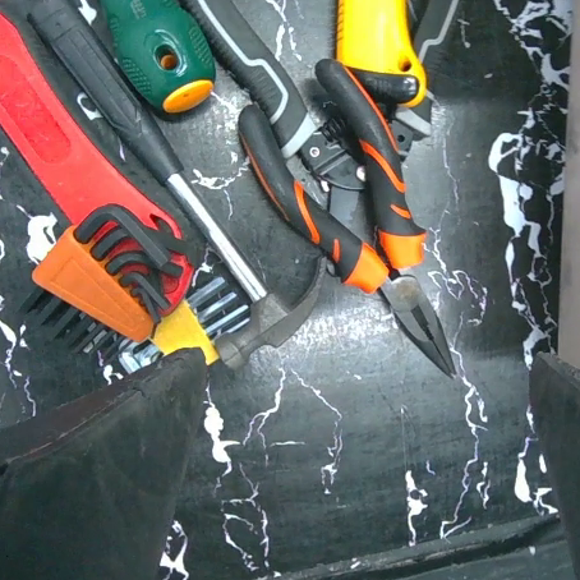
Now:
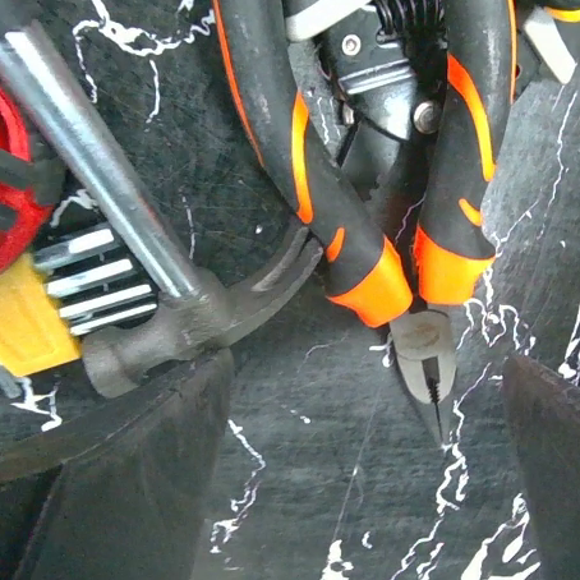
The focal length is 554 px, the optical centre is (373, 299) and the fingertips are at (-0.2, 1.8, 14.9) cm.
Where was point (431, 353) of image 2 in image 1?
[414, 304]
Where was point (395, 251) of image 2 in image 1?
[370, 247]
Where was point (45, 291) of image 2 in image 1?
[196, 319]
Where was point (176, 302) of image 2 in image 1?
[258, 301]
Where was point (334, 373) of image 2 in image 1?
[364, 339]
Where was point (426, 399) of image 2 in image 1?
[424, 338]
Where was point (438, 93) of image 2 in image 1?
[364, 160]
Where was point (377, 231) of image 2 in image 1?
[356, 237]
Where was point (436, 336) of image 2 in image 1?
[412, 291]
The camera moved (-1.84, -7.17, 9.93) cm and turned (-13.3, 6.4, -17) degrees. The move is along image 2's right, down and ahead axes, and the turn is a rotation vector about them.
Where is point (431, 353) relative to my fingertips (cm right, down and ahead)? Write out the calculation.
In image 1: (414, 304)
Lens distortion: small
With the camera's turn undone = (414, 304) rotated by (13.3, -6.4, 17) degrees = (369, 178)
Disparity in y = 178 - 353 = -175 px
Pixels from centre = 178 - 299 = -121 px
Depth = (focal length * move down - pixels from centre * move ahead) / disparity = (554 * (-7.17) - (-121) * 9.93) / (-175) = (-3972.18 - (-1201.53)) / (-175) = -2770.65 / (-175) = 15.8 cm
Right of the camera = (x - centre x) * depth / focal length = (431 - 373) * 15.8 / 554 = 1.7 cm
Down from the camera = (y - centre y) * depth / focal length = (353 - 299) * 15.8 / 554 = 1.5 cm
Offset = (right, down, depth) - fingertips = (1.7, 1.5, 15.8) - (-0.2, 1.8, 14.9) = (1.9, -0.3, 0.9) cm
Would closing now pinch that exact spot? maybe
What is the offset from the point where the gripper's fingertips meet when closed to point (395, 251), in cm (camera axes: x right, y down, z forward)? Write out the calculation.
In image 1: (370, 247)
Lens distortion: small
With the camera's turn undone = (370, 247) rotated by (13.3, -6.4, 17) degrees = (343, 105)
Disparity in y = 105 - 251 = -146 px
Pixels from centre = 105 - 299 = -194 px
Depth = (focal length * move down - pixels from centre * move ahead) / disparity = (554 * (-7.17) - (-194) * 9.93) / (-146) = (-3972.18 - (-1926.42)) / (-146) = -2045.76 / (-146) = 14.0 cm
Right of the camera = (x - centre x) * depth / focal length = (395 - 373) * 14.0 / 554 = 0.6 cm
Down from the camera = (y - centre y) * depth / focal length = (251 - 299) * 14.0 / 554 = -1.2 cm
Offset = (right, down, depth) - fingertips = (0.6, -1.2, 14.0) - (-0.2, 1.8, 14.9) = (0.8, -3.0, -0.9) cm
Would closing now pinch that exact spot? no
